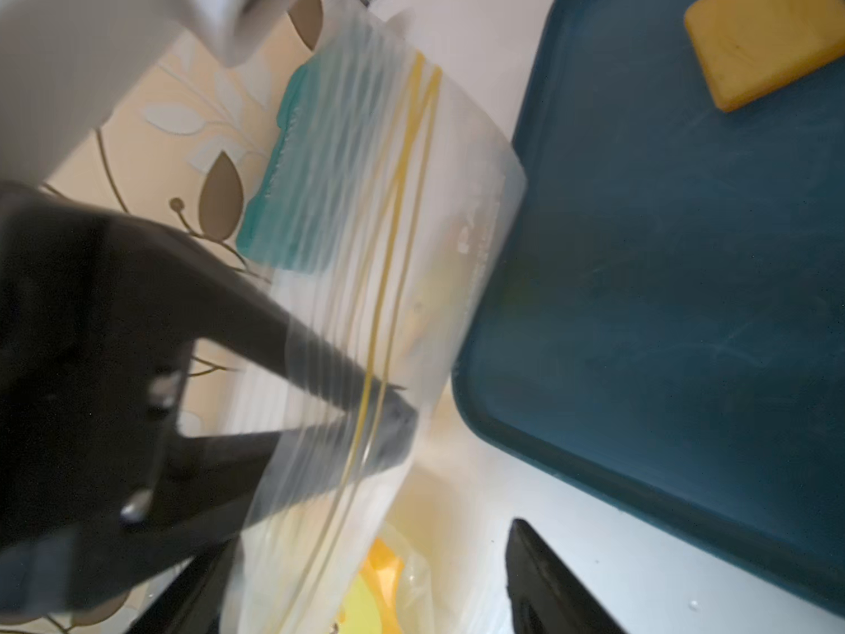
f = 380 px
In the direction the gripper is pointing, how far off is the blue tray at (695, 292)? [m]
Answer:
0.071 m
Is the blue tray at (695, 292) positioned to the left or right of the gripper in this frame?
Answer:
right
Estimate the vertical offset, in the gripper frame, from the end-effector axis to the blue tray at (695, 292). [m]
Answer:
0.037 m up
